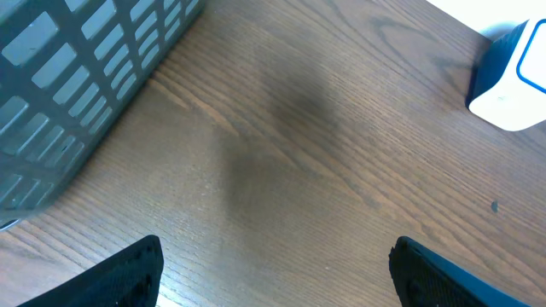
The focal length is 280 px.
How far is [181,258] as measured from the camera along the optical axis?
0.862 feet

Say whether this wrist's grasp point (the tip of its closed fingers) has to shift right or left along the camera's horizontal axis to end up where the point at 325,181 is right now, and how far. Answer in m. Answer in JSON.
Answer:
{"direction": "right", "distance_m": 0.059}

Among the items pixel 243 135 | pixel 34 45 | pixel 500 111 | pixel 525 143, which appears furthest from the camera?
pixel 525 143

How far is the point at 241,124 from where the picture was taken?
31.2cm

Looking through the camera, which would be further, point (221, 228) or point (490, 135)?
point (490, 135)

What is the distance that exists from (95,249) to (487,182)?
46.9 cm

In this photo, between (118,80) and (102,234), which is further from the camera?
(102,234)

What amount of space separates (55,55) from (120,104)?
117mm

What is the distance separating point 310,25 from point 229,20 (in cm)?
10.8

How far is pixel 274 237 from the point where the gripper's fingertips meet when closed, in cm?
20.0

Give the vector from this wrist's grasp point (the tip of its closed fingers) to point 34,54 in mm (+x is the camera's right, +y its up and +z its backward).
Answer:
(-110, 80, -31)

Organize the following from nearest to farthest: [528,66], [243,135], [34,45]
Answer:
[34,45]
[243,135]
[528,66]

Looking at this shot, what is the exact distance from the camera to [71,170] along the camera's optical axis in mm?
235

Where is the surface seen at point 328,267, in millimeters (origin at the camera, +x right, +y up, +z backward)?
(56, -120, -292)

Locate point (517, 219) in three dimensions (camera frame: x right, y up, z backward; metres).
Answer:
(0.324, -0.088, -0.366)

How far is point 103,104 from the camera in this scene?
218 millimetres

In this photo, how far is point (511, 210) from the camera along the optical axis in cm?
36.8

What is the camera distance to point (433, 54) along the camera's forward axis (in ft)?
1.349

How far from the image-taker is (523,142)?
40.5cm

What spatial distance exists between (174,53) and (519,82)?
0.422 meters

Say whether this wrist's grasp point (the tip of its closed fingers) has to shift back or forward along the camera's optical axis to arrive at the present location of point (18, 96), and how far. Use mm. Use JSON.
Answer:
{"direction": "forward", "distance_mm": 36}

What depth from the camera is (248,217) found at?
0.943 ft

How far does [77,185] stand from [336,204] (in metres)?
0.263

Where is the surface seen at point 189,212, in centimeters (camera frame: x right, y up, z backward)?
(-8.5, -5.8, -27.5)

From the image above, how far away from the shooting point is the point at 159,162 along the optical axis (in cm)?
28.1

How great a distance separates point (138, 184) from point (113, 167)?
0.029 metres
